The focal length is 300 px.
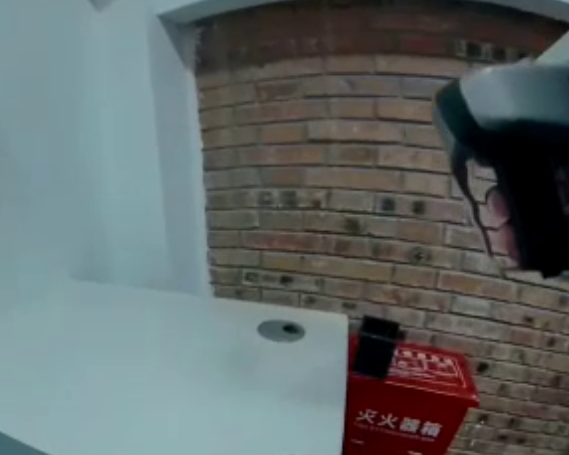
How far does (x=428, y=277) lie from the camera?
2.643 feet

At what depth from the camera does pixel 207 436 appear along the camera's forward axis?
198 millimetres

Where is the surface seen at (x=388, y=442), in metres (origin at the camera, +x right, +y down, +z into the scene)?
(0.310, 0.521, 0.674)

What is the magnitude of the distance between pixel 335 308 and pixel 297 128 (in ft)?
1.61

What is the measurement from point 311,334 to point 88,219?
0.57 meters

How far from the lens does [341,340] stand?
39.0 centimetres

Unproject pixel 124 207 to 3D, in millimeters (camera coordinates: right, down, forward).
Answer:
(-391, -68, 699)

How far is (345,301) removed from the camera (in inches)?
33.61

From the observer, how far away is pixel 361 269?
836 mm

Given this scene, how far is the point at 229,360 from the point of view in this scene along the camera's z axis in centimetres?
31.5

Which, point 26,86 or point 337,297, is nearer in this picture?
point 26,86

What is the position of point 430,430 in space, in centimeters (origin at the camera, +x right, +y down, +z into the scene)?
(39.9, 45.9, 64.8)

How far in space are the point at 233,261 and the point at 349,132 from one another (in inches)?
18.38

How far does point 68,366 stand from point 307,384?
27.5 cm

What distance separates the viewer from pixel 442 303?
80.4 centimetres

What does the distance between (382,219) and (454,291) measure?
26.5 centimetres

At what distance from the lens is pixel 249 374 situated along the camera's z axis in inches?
11.56

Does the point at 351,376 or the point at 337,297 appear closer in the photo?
the point at 351,376

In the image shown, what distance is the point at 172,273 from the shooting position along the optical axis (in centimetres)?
73.4

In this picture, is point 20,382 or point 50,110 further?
point 50,110

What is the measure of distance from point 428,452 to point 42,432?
877mm

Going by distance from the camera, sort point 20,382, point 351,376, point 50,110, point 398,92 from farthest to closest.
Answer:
point 398,92 → point 351,376 → point 50,110 → point 20,382

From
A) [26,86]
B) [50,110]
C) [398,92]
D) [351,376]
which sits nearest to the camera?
[26,86]
